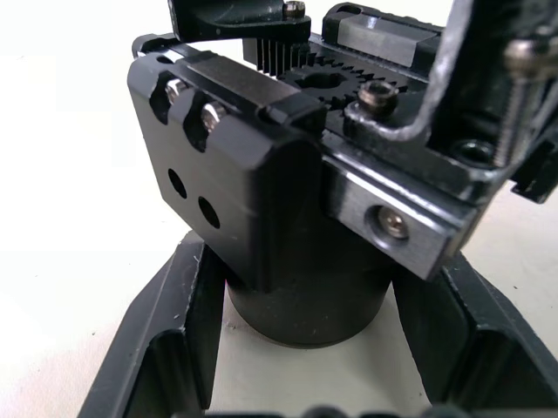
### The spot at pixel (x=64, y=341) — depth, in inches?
3.5 in

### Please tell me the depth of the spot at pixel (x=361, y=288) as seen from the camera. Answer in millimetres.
75 mm

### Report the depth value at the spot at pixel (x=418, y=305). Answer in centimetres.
7.4 cm

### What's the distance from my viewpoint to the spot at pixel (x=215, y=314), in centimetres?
7.4 cm

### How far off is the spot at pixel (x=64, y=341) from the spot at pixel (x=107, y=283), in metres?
0.018 m

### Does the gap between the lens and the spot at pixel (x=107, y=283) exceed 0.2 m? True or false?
False

